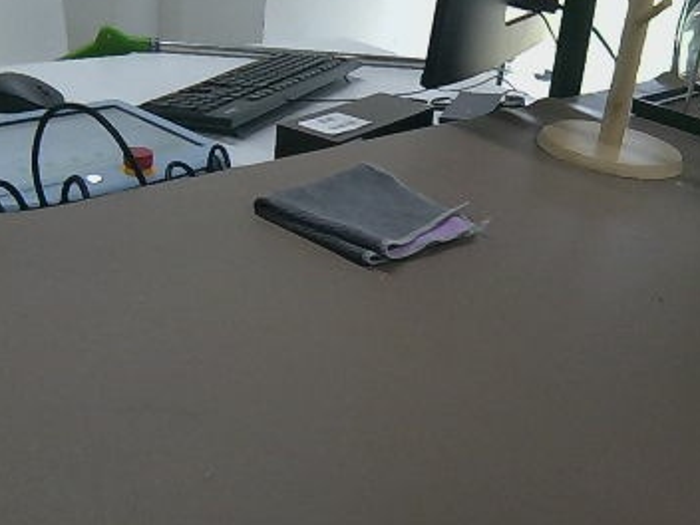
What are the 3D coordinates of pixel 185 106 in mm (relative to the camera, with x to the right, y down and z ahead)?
(-203, -195, 1169)

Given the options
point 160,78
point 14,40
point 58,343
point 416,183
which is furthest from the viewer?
point 14,40

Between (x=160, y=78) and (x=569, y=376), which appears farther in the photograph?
(x=160, y=78)

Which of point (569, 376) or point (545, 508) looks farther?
point (569, 376)

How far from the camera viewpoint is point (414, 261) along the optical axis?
63.7 cm

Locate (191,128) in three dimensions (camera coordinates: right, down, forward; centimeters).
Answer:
(-19.4, -16.6, 116.1)

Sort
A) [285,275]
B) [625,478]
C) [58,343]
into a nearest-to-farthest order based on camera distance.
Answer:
[625,478] → [58,343] → [285,275]

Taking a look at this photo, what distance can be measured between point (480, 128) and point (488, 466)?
1.910ft

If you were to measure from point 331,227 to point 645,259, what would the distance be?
241mm

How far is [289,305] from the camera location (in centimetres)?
55.9

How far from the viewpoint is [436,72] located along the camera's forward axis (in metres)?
0.97

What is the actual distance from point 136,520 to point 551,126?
693 millimetres

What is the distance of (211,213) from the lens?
67.4 cm

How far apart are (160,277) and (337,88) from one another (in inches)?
34.91

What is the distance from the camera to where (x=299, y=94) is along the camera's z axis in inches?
51.29

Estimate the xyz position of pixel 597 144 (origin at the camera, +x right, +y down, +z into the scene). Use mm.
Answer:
(248, -119, 911)

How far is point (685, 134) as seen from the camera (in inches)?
41.28

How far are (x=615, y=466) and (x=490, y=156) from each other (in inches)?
18.88

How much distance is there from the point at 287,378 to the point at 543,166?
47.0cm

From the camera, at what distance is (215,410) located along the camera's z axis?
45.2cm

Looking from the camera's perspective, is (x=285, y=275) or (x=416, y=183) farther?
(x=416, y=183)

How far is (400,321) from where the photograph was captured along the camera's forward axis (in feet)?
1.82

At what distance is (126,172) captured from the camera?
3.014 ft
